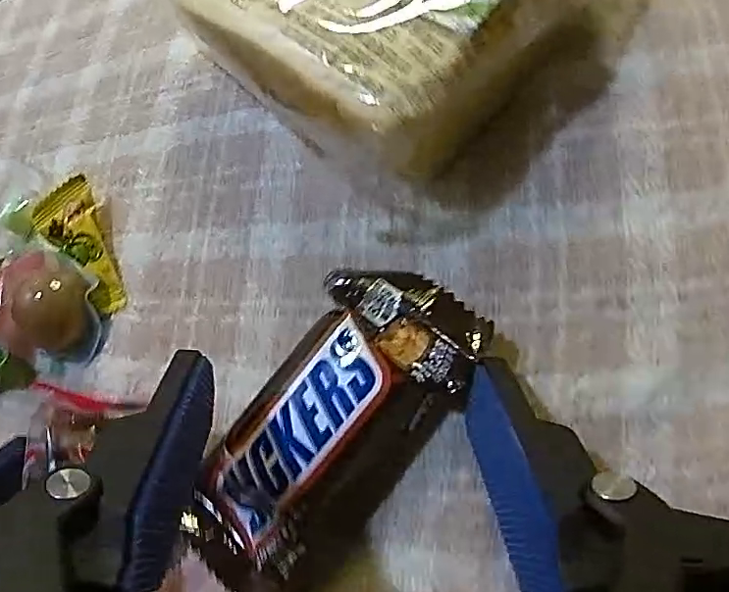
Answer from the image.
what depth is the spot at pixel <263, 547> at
12.6 cm

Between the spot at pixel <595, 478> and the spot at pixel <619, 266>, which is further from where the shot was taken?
the spot at pixel <619, 266>

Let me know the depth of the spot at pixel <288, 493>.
12.2 cm

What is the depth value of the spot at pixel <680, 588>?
6.1 cm

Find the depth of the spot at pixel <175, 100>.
19.0 cm

